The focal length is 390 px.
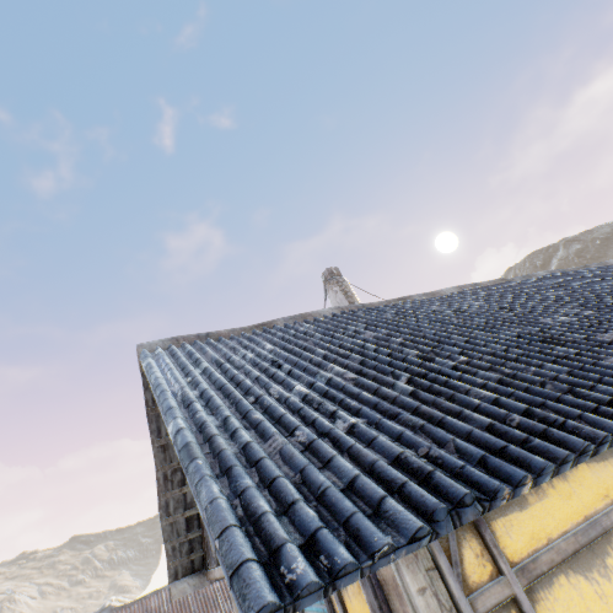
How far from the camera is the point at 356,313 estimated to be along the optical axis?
667 cm

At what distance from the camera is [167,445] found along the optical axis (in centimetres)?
613

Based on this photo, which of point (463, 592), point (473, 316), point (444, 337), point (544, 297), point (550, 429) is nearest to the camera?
point (463, 592)

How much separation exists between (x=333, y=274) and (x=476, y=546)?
998cm

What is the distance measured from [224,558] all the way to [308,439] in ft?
3.32

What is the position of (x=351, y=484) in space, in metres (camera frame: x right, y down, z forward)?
(0.24, 0.99, 2.25)

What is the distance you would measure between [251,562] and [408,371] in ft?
8.53

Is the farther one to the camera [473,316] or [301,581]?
[473,316]

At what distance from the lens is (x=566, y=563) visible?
2.75m

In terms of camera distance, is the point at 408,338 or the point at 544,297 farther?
the point at 544,297

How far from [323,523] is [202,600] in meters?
22.8

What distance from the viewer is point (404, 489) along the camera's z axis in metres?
2.18

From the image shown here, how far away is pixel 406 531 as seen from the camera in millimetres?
1890

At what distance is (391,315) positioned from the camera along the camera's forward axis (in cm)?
644

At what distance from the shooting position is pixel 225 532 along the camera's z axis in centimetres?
192

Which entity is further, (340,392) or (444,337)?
(444,337)

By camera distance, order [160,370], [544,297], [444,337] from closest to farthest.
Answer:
[160,370], [444,337], [544,297]

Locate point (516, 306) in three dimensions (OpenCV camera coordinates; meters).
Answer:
(3.26, 0.00, 6.43)

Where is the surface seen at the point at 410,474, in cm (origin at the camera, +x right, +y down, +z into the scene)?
(59, 97, 237)

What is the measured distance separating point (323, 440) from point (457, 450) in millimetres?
854

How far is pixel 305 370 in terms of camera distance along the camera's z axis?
427 cm

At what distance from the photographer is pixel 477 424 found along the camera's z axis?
287 cm

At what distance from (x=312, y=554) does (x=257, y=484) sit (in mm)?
610
